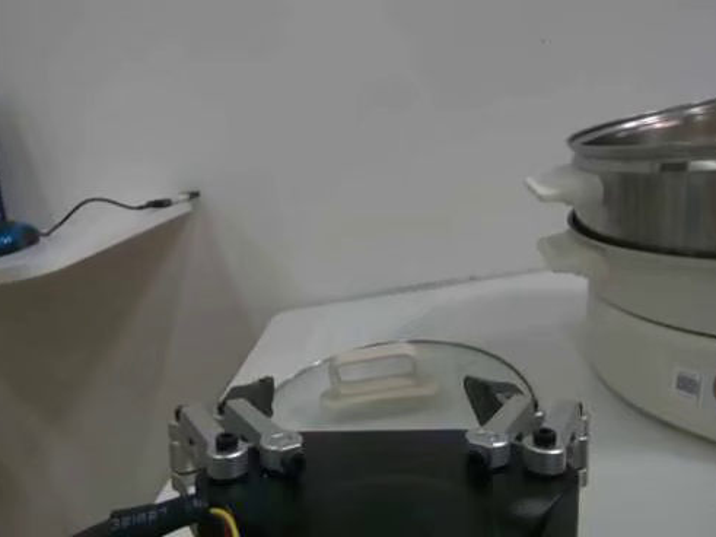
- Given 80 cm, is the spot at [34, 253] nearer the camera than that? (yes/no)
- Yes
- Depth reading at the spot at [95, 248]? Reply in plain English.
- Around 52.3 cm.
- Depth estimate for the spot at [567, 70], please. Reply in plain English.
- About 66.2 cm from the camera.
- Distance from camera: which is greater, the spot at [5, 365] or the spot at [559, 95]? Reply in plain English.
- The spot at [5, 365].
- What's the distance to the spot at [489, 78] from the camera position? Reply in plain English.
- It's 67.4 cm away.
